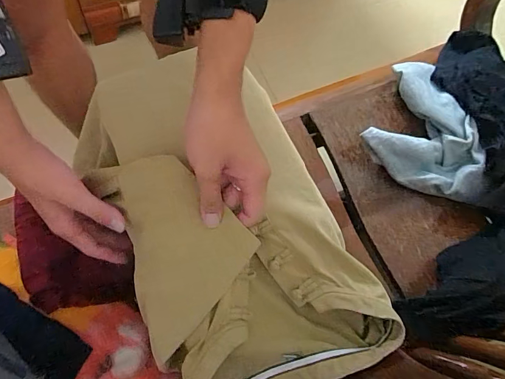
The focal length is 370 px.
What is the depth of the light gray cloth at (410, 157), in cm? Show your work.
Edges: (424, 62), (424, 194)
True size ≈ 24.9 cm
Size in the image = 194 − 62 = 132 px
Distance = focal length × true size / size in the image = 370 × 24.9 / 132 = 69.8 cm
